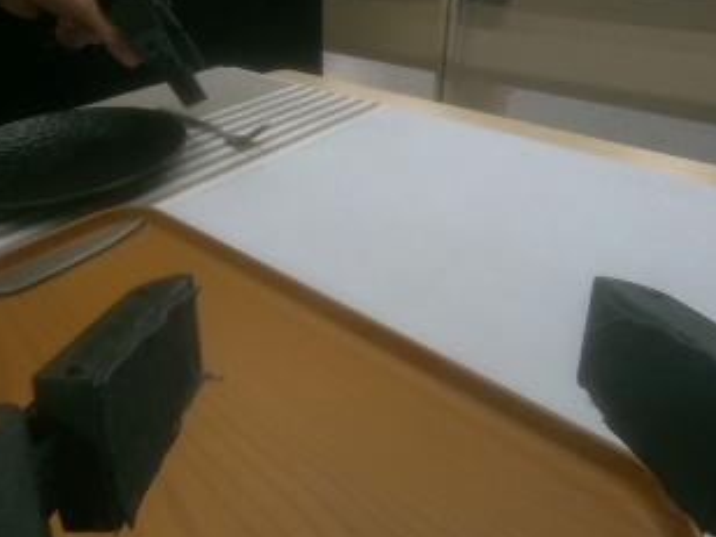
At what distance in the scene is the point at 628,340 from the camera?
0.08 metres

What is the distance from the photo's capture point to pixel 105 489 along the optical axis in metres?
0.06

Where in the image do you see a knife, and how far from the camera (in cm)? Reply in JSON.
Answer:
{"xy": [3, 277], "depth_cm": 29.9}

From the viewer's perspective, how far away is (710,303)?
0.29 meters

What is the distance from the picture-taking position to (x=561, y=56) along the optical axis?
1.19 metres

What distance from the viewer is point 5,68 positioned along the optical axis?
2.075 ft

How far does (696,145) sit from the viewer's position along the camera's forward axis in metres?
1.12

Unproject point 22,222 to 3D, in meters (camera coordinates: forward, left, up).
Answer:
(0.357, 0.245, 0.034)

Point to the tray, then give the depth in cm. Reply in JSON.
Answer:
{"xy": [317, 382], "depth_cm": 24.1}

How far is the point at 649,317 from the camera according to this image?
3.19 inches

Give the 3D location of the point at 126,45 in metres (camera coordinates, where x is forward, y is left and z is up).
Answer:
(0.415, 0.194, 0.187)

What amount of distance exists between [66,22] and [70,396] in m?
0.45

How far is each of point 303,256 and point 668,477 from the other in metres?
0.26

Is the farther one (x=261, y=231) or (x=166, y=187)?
(x=166, y=187)

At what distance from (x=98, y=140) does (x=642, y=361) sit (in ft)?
1.61

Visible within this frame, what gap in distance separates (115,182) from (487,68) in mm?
1161

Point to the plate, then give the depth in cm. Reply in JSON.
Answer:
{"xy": [47, 152], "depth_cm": 43.9}

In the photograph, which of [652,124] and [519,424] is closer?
[519,424]

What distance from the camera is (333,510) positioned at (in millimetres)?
193

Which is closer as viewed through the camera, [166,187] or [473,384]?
[473,384]
